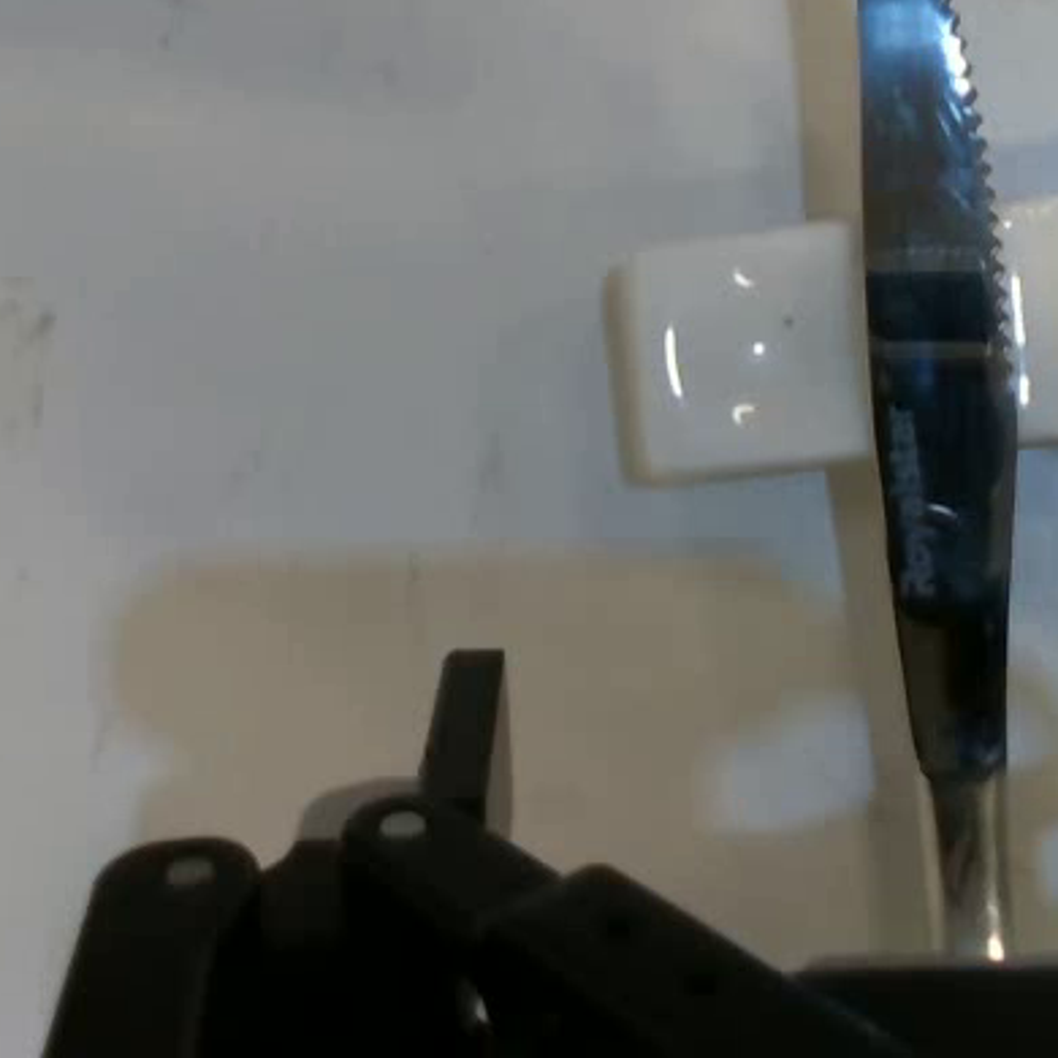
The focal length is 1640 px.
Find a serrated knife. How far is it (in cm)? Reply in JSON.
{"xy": [931, 438], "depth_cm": 20.1}
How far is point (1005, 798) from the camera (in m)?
0.220
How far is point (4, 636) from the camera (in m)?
0.237
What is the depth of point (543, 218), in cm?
23.1
